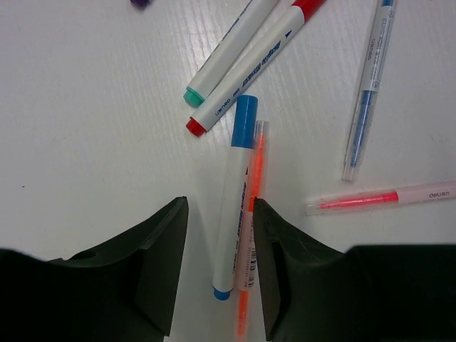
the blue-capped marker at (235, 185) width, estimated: 1.3cm
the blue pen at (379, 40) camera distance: 16.1cm
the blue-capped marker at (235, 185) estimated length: 12.3cm
